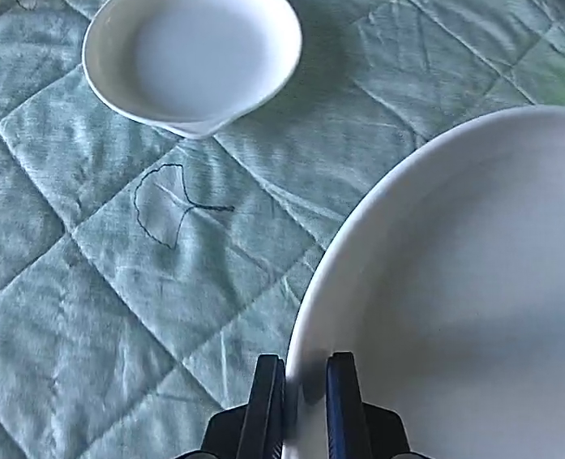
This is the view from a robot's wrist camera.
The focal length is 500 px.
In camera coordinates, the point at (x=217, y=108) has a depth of 316 millimetres.
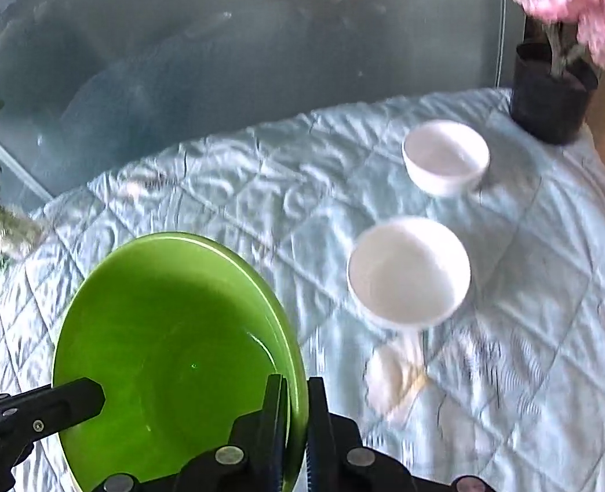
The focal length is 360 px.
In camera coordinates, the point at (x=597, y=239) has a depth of 307 millimetres.
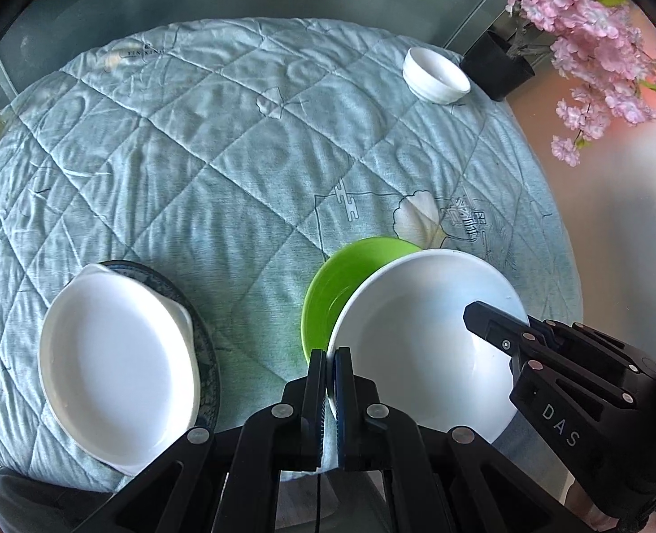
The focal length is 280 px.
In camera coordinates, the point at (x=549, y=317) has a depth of 295 millimetres.
